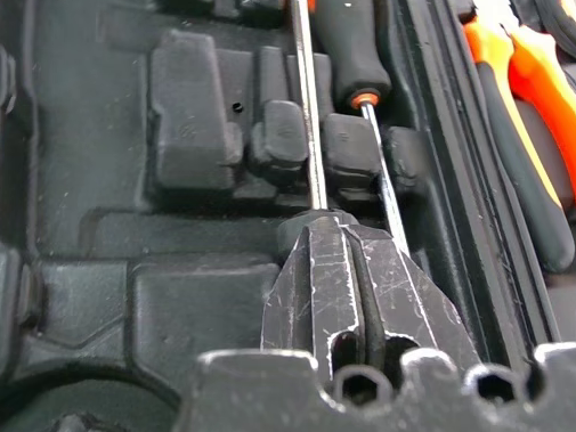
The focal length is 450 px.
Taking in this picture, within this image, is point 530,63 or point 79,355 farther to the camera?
point 530,63

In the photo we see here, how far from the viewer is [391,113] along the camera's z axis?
0.15m

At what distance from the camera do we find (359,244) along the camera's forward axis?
80 mm

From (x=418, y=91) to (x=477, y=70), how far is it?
29 mm

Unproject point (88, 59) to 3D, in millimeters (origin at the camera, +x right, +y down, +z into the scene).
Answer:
(-59, -46, 135)

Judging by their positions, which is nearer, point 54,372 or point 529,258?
point 54,372

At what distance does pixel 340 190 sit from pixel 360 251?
0.176 ft

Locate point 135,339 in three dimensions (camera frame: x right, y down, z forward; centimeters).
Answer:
(-3.3, 2.6, 9.7)

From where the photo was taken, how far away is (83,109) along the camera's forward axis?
0.13 meters

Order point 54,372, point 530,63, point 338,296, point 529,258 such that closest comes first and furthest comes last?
point 338,296 → point 54,372 → point 529,258 → point 530,63

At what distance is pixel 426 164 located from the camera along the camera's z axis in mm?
132

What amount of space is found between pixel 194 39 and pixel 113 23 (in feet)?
0.10

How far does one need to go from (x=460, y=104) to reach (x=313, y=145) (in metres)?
0.05

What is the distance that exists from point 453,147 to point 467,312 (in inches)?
1.88

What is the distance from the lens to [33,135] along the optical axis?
4.74 inches

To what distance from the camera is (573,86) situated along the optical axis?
175mm

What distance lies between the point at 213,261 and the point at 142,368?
2.9cm

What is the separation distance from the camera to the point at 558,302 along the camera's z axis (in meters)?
0.13

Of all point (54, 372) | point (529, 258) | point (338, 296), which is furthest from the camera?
point (529, 258)

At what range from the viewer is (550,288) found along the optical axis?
13.1 centimetres

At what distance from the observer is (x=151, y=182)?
116 mm

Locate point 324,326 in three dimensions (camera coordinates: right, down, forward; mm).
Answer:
(5, 16, 64)

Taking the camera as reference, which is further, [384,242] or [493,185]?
[493,185]
